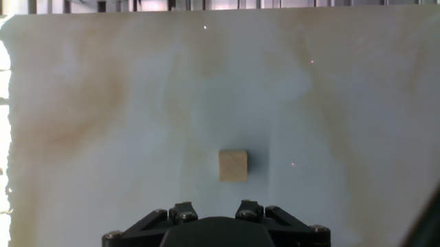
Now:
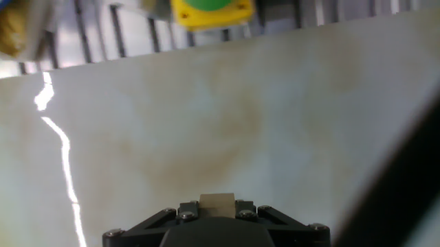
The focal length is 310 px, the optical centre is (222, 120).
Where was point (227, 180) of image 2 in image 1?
[83, 150]
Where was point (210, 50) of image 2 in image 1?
[83, 18]
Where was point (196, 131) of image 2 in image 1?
[59, 96]
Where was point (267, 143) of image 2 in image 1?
[128, 117]
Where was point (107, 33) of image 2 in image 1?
out of view
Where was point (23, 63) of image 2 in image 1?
out of view
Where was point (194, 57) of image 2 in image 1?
[66, 22]
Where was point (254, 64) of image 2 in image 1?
[123, 37]
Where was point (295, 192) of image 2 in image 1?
[150, 170]
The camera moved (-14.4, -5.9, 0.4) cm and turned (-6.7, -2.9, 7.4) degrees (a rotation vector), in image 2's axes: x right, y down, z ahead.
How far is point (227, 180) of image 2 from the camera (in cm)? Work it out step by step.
Same point in image 1: (83, 150)
Lens distortion: small
Without the rotation = (83, 150) rotated by (6.7, 2.9, -7.4) degrees = (105, 130)
Parallax in x = 105 - 227 = -122 px
Pixels from centre = 105 - 222 = -117 px
Depth = (focal length * move right - pixels from centre * move ahead) / parallax = (310 * (-14.4) - (-117) * 0.4) / (-122) = (-4464 - (-46.8)) / (-122) = -4417.2 / (-122) = 36.2 cm
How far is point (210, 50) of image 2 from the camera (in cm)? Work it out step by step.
Same point in image 1: (83, 18)
Lens distortion: small
Without the rotation = (83, 18) rotated by (6.7, 2.9, -7.4) degrees = (81, -2)
Parallax in x = 81 - 210 = -129 px
Pixels from centre = 81 - 222 = -141 px
Depth = (focal length * move right - pixels from centre * move ahead) / parallax = (310 * (-14.4) - (-141) * 0.4) / (-129) = (-4464 - (-56.4)) / (-129) = -4407.6 / (-129) = 34.2 cm
